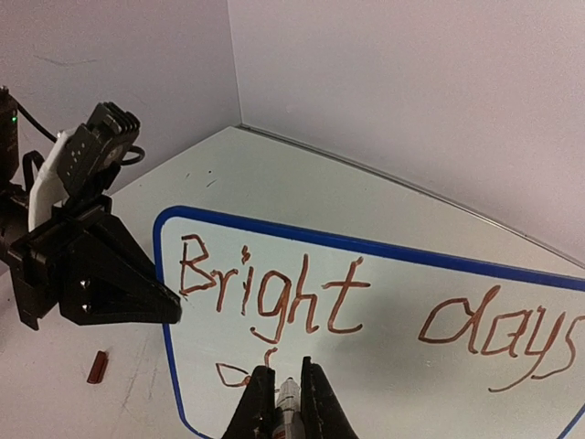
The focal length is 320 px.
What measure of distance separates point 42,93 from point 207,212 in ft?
1.505

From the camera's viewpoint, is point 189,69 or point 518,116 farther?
point 189,69

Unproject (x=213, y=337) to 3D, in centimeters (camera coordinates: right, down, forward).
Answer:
(-4.5, 7.1, 18.2)

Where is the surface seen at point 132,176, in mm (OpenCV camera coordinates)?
(-312, -91, 584)

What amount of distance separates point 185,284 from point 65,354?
0.911 feet

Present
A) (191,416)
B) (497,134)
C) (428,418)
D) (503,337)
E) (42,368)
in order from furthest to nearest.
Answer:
(497,134) > (42,368) > (191,416) > (428,418) > (503,337)

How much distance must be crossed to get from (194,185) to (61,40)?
35.2 centimetres

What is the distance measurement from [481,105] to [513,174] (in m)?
0.119

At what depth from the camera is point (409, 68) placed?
1.394 ft

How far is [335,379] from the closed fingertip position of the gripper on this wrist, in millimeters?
82

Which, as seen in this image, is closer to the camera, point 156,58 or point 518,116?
point 518,116

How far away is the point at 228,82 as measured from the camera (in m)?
0.674

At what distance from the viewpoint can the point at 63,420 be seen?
24.0 cm

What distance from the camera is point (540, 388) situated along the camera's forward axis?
124 millimetres

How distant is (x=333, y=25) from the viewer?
459 millimetres

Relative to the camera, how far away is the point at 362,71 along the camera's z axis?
48.3cm

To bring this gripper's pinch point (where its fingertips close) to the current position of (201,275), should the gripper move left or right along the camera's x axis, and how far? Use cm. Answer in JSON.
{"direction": "left", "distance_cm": 5.1}

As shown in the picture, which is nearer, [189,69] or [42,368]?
[42,368]

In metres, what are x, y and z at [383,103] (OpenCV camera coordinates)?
(0.164, -0.201, 0.493)

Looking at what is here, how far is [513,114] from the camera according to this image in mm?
355

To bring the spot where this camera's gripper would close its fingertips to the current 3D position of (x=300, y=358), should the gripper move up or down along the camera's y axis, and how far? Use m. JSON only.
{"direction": "down", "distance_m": 0.026}

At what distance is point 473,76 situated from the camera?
36.5 cm

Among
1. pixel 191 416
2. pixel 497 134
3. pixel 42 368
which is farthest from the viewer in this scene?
pixel 497 134

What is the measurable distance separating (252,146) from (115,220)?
1.539ft

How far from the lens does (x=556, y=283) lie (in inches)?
4.43

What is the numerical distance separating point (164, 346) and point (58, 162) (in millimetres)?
244

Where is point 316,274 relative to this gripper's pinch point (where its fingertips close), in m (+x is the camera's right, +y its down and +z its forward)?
(0.012, -0.026, 0.057)
